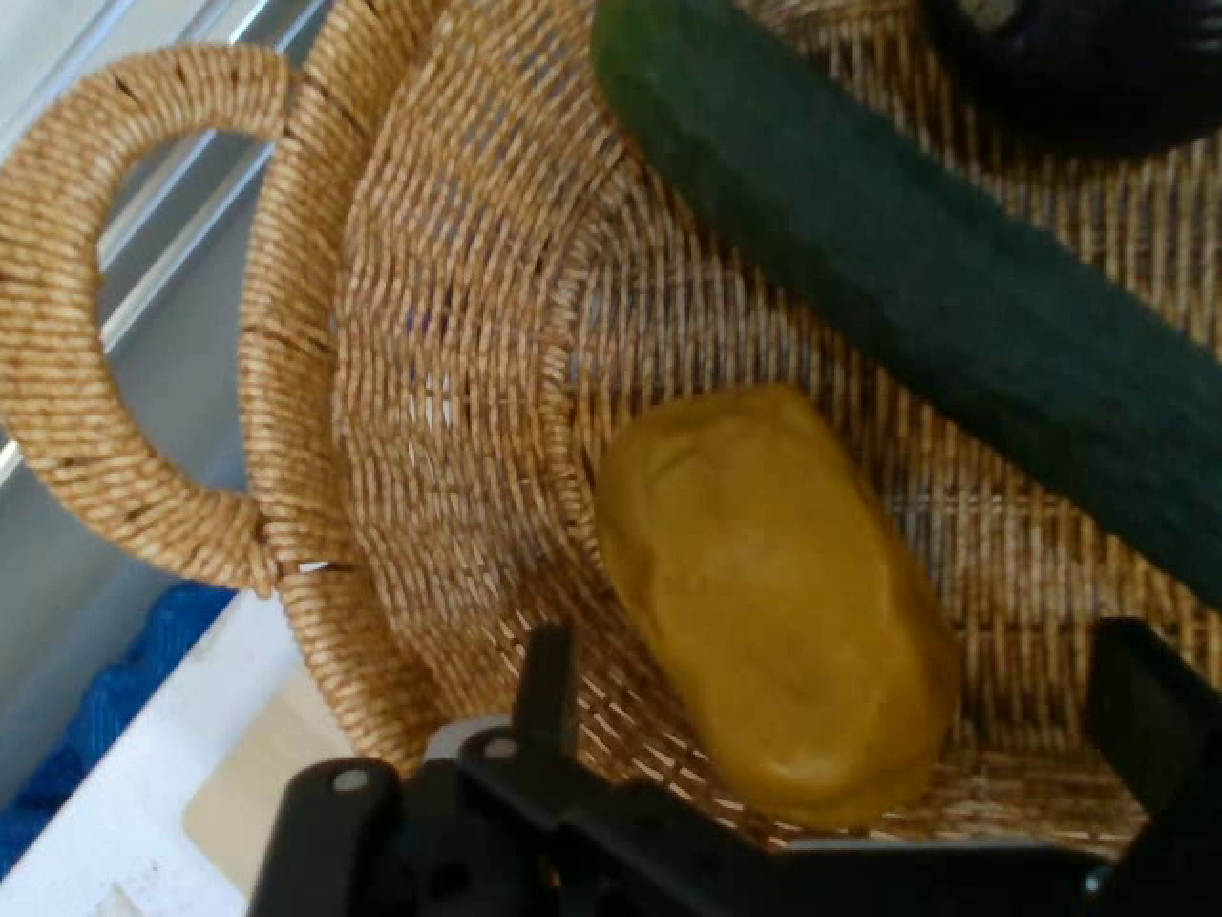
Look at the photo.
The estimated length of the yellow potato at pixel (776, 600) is nine centimetres.
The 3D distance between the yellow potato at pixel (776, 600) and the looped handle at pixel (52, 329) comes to thirteen centimetres.
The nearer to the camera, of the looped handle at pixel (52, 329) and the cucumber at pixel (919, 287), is the looped handle.
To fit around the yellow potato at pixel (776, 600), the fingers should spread five centimetres.
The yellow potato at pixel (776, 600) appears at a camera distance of twenty-one centimetres.
